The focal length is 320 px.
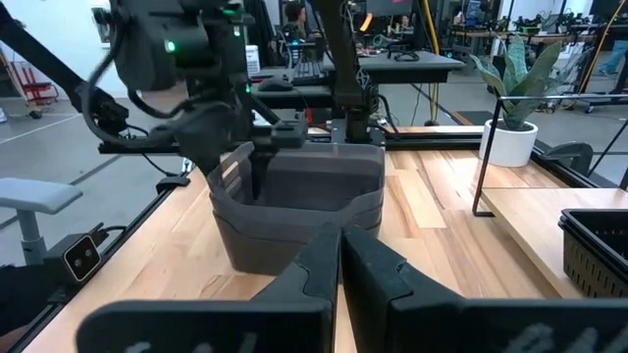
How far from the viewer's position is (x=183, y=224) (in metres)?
0.495

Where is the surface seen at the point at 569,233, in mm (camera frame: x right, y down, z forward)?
(231, 50, 284)

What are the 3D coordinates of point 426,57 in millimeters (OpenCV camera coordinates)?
(392, -419, 1103)

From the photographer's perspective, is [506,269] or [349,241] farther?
[506,269]

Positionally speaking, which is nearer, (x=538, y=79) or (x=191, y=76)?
(x=191, y=76)

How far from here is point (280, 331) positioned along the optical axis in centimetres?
3.5

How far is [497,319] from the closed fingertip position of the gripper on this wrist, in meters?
0.074

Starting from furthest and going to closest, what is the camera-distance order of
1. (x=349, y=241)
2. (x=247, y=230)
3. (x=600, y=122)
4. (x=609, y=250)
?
(x=600, y=122), (x=247, y=230), (x=609, y=250), (x=349, y=241)

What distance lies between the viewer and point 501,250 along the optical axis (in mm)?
414

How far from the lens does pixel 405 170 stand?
25.22 inches

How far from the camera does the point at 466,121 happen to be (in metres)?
3.154

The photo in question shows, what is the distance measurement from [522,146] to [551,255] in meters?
0.358

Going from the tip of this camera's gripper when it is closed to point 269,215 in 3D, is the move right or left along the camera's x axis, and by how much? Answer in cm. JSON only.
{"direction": "left", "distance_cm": 5.5}

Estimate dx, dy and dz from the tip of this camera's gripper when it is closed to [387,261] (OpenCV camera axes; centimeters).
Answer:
(0.7, 0.1, -3.5)

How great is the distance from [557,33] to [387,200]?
4.343 meters

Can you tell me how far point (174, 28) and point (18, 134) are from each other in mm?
4375

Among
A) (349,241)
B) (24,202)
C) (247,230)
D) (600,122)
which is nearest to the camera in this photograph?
(349,241)

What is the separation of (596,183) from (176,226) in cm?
68.7

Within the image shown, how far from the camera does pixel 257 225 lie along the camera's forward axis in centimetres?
33.4

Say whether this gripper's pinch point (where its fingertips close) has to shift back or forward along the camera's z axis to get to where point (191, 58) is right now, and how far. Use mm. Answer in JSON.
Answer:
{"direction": "forward", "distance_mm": 173}

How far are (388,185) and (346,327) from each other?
31.7 cm

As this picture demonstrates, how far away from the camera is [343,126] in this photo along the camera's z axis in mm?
821

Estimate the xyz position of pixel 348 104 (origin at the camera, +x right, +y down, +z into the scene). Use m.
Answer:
(0.074, -0.155, 0.671)

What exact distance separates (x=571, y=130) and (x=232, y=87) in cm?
347.2

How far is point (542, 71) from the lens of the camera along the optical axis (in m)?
0.535

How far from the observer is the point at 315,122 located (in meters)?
1.030

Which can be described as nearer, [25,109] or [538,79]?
[538,79]
